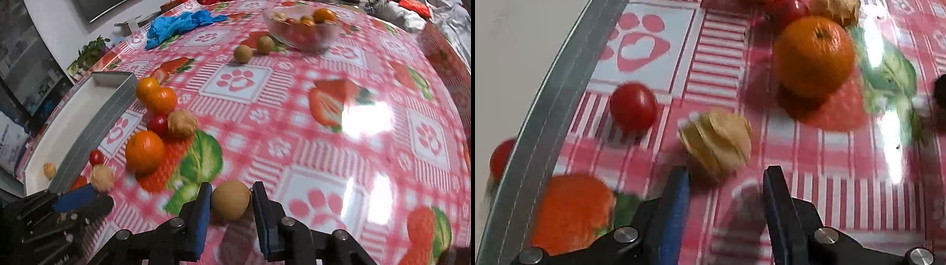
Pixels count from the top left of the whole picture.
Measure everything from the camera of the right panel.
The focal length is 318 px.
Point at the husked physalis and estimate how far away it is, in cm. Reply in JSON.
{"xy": [716, 141], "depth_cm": 11.8}
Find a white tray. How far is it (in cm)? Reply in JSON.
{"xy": [579, 62], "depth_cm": 13.3}
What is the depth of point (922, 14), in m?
0.200
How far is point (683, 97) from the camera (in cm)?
15.1
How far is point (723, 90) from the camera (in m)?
0.154
